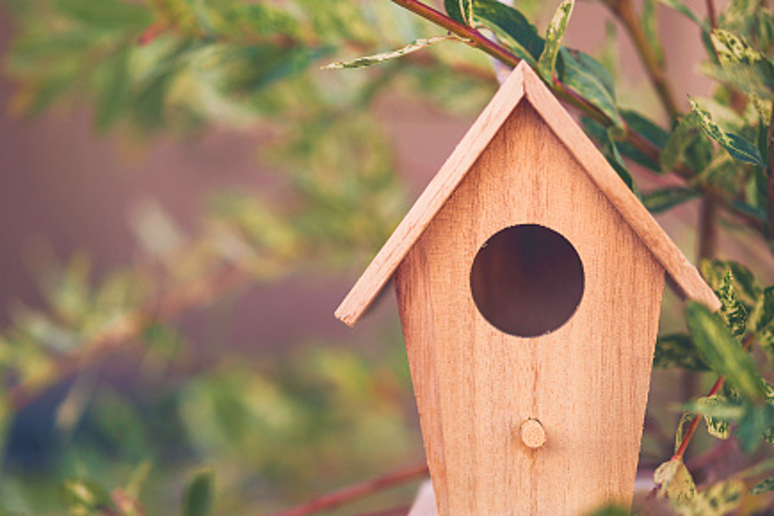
> Depth of the birdhouse roof located at (474, 150) from the viewer (cm)? Return JSON.
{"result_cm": 23.8}
